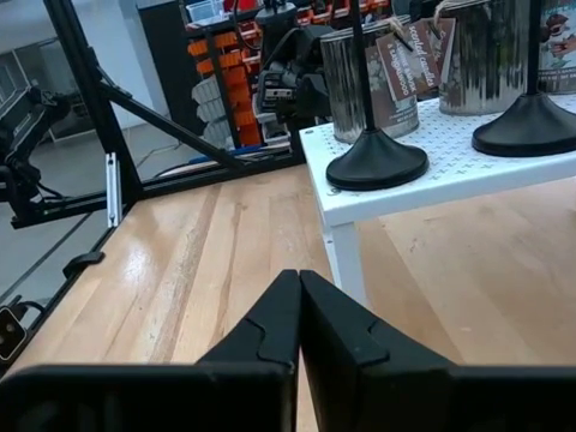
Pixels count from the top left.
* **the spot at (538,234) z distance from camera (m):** 0.457
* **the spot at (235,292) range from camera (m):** 0.473
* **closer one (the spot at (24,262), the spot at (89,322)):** spot at (89,322)
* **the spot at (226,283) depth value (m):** 0.495
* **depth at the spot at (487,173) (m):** 0.282
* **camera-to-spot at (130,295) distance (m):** 0.508
